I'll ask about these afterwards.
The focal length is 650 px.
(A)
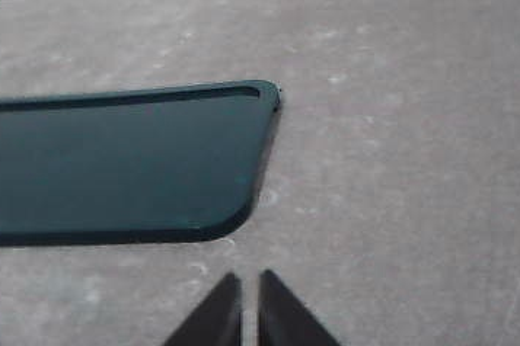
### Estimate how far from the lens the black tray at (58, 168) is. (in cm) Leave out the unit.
42.0

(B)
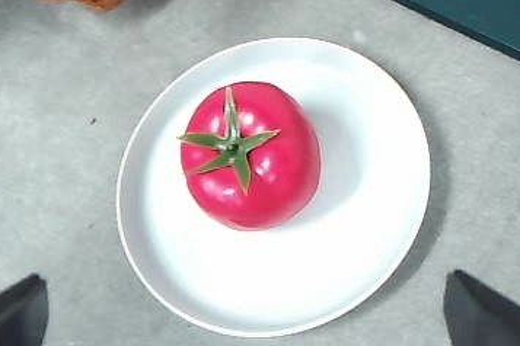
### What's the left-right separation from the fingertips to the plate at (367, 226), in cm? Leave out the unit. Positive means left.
-6.7

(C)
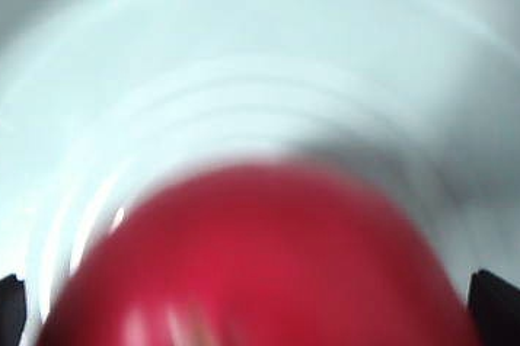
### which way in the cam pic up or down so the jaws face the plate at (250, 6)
up

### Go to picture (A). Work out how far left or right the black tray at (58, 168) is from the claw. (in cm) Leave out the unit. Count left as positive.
12.0

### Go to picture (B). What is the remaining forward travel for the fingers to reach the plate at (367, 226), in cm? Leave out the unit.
21.7

